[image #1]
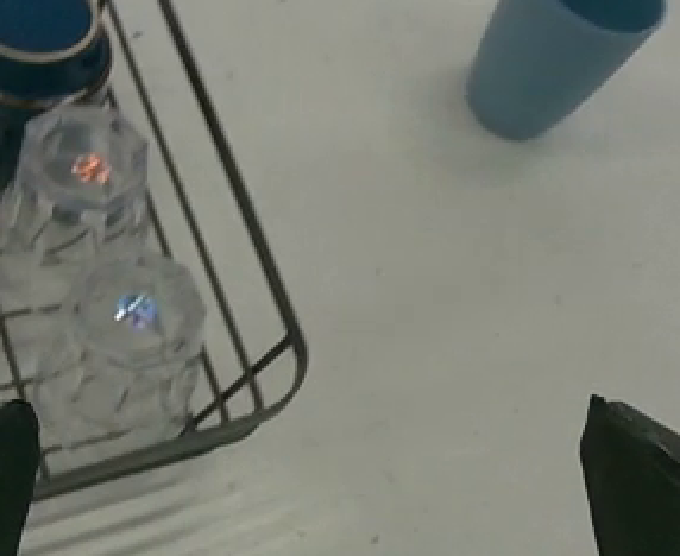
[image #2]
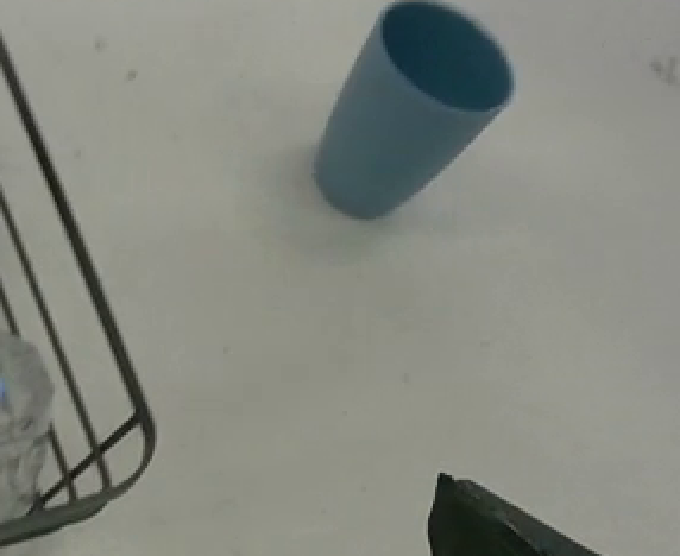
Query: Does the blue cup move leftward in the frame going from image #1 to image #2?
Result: yes
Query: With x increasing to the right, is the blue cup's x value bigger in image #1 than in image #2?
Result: yes
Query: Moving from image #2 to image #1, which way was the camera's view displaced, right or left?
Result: left
